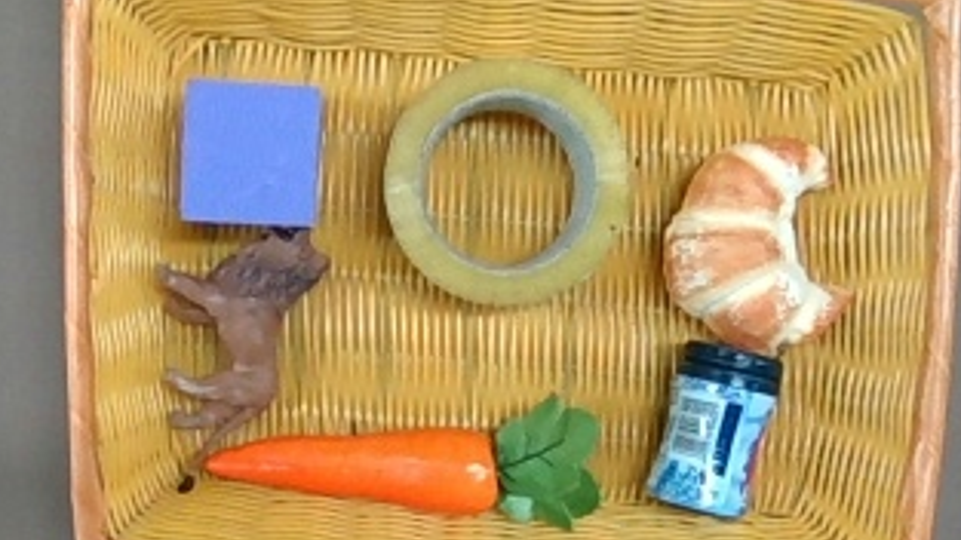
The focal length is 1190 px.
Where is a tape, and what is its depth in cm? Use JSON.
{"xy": [529, 90], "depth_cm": 53.3}
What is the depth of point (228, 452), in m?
0.58
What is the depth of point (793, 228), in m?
0.56
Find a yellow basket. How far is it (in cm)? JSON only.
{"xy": [713, 53], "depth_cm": 55.3}
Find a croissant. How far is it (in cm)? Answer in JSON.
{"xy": [732, 268], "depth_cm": 54.0}
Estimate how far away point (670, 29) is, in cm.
53.9
